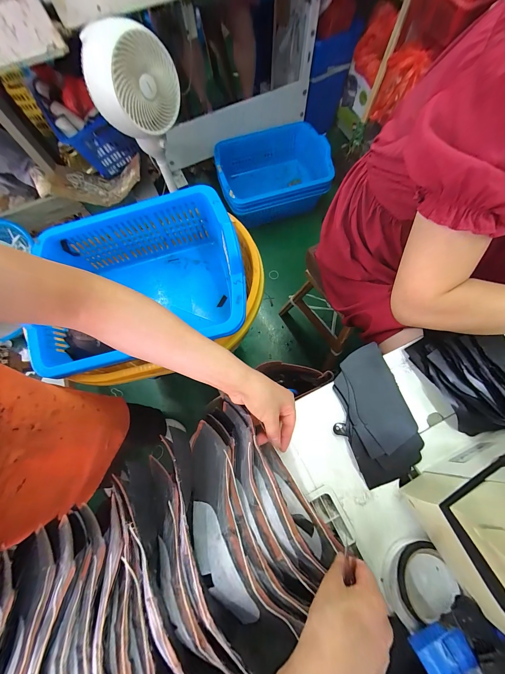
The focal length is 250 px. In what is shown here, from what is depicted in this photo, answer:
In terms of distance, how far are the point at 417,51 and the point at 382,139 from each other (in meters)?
1.089

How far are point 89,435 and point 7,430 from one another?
0.210 metres

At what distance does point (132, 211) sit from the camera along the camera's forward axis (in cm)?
68.3

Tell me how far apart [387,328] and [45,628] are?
721 mm

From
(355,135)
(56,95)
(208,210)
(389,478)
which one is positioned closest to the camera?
(389,478)

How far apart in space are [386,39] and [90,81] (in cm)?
143.8

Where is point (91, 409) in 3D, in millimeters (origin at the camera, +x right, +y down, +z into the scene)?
(-400, 181, 633)

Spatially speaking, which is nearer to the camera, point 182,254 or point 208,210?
point 208,210

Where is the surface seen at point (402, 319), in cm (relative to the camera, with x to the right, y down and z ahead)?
(23.7, -2.7, 40.2)

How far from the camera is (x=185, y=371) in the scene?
32.7 cm

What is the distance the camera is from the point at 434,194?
1.090 feet

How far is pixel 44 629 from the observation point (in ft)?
0.943

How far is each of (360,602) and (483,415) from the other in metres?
0.297

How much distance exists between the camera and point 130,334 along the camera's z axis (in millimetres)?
293

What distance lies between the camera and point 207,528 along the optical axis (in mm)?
317

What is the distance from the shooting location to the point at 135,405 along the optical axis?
92.8 cm

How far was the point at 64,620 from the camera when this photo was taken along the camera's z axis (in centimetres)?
28.8

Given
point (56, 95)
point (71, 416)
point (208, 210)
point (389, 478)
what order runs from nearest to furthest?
point (389, 478) → point (71, 416) → point (208, 210) → point (56, 95)

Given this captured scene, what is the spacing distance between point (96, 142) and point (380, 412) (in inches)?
57.94

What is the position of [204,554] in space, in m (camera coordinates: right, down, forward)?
(-0.057, 0.260, 0.305)

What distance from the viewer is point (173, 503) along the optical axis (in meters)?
0.315
